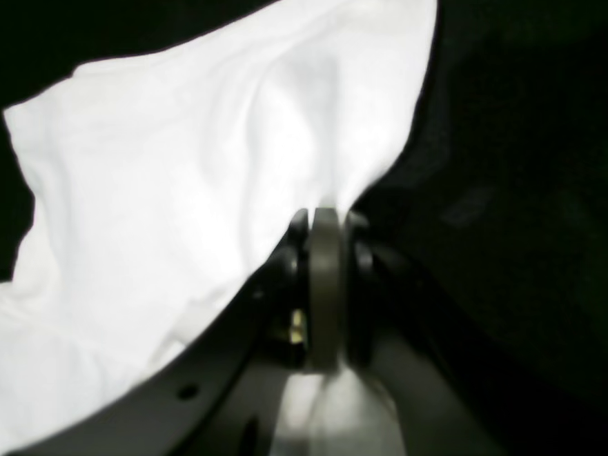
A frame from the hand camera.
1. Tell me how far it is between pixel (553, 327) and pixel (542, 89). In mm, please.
75 mm.
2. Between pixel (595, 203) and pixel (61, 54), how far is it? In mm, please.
222 mm.
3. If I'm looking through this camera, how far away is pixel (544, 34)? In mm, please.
114 mm.
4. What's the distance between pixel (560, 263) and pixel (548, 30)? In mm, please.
74 mm.
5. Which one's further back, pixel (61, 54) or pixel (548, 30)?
Pixel (61, 54).
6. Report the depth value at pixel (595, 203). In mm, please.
107 mm.
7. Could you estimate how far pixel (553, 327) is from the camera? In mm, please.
110 mm.
